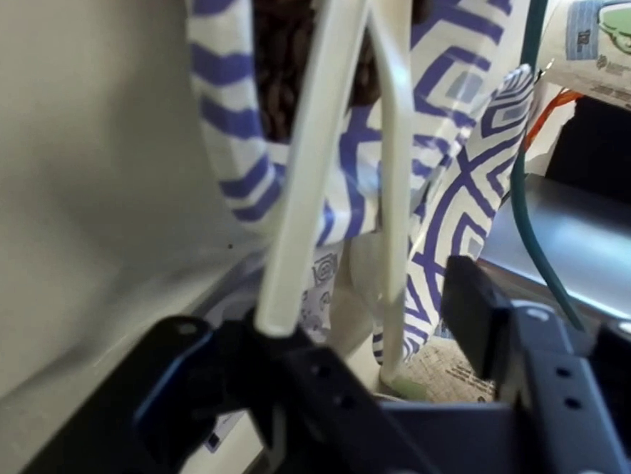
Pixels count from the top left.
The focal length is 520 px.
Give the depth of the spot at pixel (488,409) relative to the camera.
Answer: 3.9 inches.
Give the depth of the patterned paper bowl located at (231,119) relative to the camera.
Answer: 3.3 inches.
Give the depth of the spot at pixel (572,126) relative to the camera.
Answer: 23.3 inches.
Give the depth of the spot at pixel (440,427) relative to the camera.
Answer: 3.7 inches.
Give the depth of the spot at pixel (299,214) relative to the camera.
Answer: 4.1 inches.
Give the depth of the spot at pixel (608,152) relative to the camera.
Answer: 22.5 inches.
